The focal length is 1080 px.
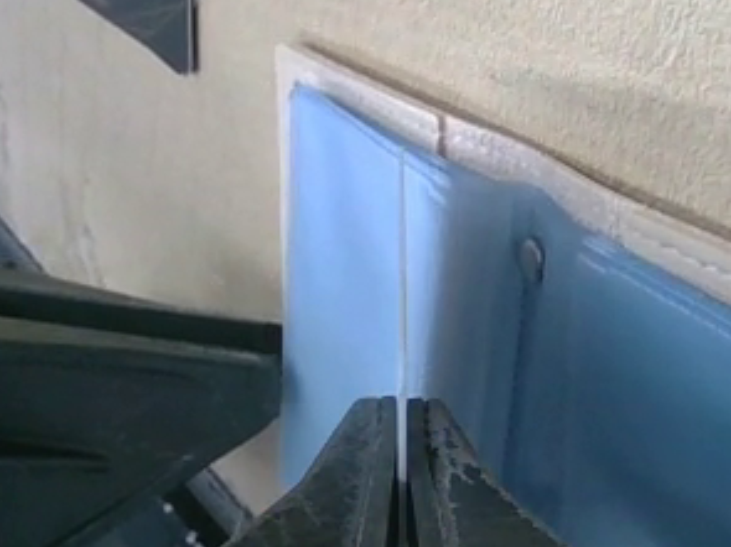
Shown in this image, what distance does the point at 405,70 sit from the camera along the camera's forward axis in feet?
0.604

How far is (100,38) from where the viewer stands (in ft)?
1.046

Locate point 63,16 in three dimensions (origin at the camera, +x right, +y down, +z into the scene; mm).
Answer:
(-96, -83, 347)

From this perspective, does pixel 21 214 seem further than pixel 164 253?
Yes

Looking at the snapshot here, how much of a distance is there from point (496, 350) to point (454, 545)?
0.079m

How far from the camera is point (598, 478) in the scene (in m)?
0.155

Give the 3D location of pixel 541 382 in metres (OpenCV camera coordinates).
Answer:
(0.027, 0.017, 0.164)

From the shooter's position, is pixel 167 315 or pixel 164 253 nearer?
pixel 167 315

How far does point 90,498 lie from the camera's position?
0.698 feet

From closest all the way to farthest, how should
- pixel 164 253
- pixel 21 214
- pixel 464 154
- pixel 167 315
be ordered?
pixel 464 154
pixel 167 315
pixel 164 253
pixel 21 214

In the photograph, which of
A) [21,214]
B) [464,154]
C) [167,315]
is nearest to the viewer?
[464,154]

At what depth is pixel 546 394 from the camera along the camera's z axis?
0.536 ft

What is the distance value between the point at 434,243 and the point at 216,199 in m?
0.120

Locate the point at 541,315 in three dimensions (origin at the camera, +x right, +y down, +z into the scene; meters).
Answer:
(0.027, 0.006, 0.161)

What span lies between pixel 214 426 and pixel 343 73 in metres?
0.073

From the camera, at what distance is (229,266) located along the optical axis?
27.0 centimetres

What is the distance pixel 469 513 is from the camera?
0.097m

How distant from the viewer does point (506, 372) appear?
16.8 cm

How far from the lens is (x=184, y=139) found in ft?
0.912

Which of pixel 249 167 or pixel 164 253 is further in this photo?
pixel 164 253

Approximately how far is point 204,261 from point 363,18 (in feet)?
0.355

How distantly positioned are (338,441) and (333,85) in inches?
4.01

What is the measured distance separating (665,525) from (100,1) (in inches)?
8.91
